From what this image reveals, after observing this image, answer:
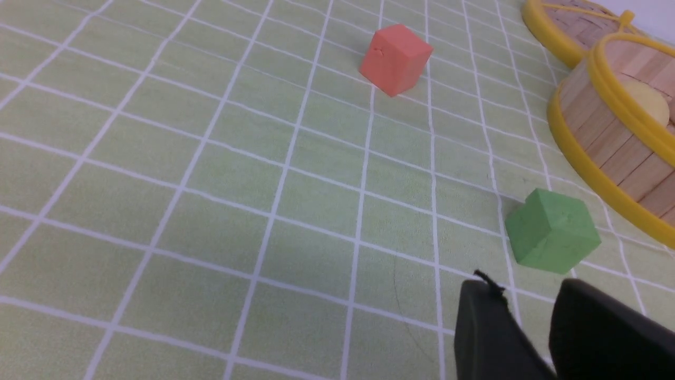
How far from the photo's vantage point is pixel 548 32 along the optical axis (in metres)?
0.53

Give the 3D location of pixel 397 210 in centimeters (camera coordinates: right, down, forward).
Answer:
(3.4, 0.9, 28.3)

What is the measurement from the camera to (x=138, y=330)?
188 millimetres

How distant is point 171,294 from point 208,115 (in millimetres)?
119

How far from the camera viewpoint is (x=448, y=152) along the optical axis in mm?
339

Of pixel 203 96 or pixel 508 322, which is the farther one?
pixel 203 96

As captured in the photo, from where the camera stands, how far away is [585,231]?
27.3 centimetres

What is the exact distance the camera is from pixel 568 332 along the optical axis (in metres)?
0.10

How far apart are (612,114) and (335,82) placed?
20.7cm

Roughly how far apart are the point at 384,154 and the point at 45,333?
0.21m

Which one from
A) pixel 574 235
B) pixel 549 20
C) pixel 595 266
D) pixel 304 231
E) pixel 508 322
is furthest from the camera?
pixel 549 20

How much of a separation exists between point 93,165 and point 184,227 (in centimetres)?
5.5

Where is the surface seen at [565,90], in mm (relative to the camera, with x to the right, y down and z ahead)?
(197, -93, 420)

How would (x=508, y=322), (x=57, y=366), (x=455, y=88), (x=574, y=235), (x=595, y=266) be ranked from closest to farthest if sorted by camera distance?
1. (x=508, y=322)
2. (x=57, y=366)
3. (x=574, y=235)
4. (x=595, y=266)
5. (x=455, y=88)

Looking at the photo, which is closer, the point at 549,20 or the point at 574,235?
the point at 574,235

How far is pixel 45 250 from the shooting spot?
0.643ft

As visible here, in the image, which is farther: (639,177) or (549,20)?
(549,20)

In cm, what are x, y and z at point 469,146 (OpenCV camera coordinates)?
(9.6, -3.7, 35.3)

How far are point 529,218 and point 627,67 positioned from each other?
0.29 metres

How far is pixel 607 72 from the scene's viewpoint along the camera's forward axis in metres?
0.37

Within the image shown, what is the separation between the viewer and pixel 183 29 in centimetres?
32.8

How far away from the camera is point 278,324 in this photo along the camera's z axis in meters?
0.21

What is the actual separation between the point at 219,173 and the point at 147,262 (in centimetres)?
6.5
